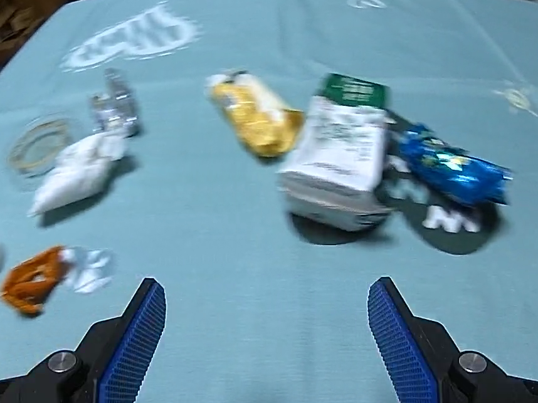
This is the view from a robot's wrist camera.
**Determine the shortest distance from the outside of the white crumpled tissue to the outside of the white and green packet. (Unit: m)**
About 0.123 m

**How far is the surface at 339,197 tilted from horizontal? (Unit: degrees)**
About 63 degrees

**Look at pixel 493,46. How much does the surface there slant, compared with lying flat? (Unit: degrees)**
About 0 degrees

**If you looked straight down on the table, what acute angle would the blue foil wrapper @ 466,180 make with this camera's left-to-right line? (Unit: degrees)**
About 64 degrees

